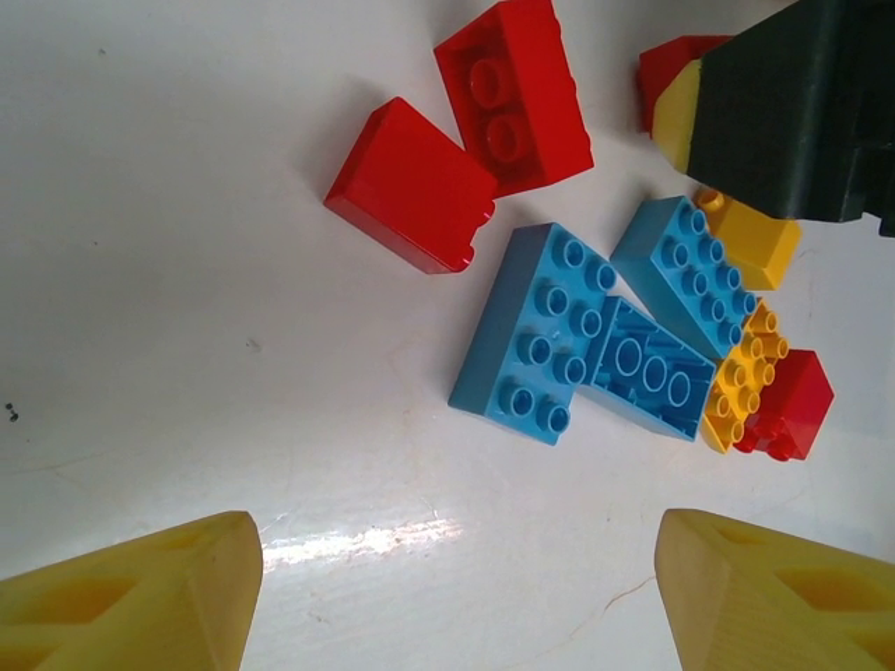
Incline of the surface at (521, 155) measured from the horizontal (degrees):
86
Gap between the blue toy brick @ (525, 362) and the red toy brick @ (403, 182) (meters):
0.017
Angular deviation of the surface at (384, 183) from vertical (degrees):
88
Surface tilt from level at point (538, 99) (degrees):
2
